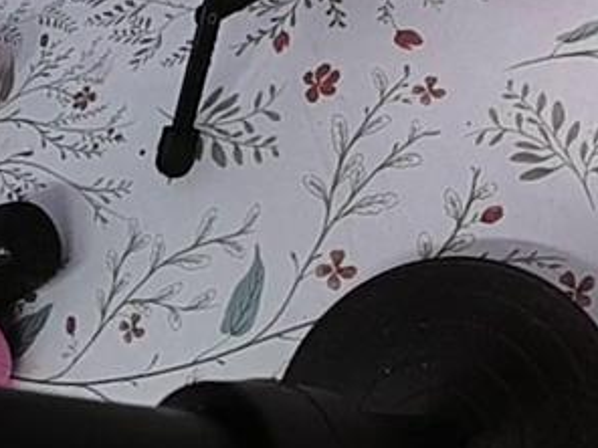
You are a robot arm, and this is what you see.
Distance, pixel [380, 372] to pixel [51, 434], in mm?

167 mm

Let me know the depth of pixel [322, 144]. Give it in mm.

264 mm

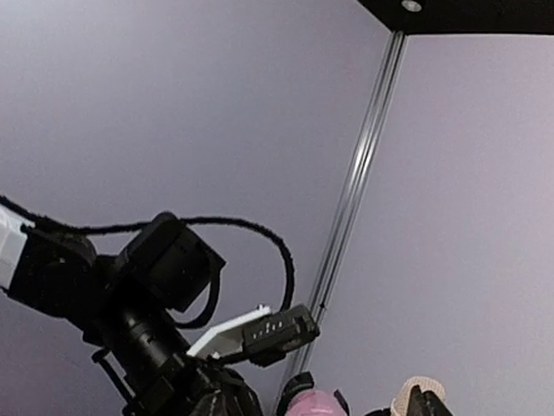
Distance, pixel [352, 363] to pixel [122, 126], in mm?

649 mm

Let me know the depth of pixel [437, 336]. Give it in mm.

744 mm

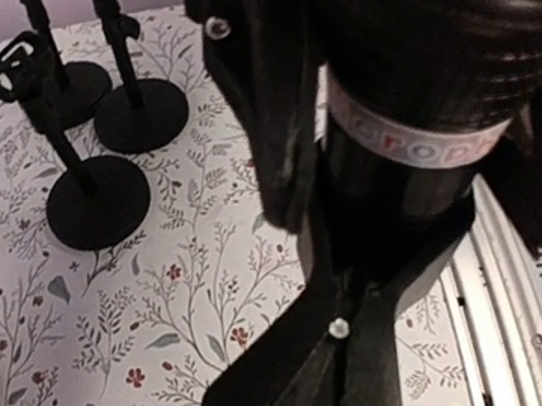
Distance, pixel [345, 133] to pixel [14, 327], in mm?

450 mm

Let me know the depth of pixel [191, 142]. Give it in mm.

558 mm

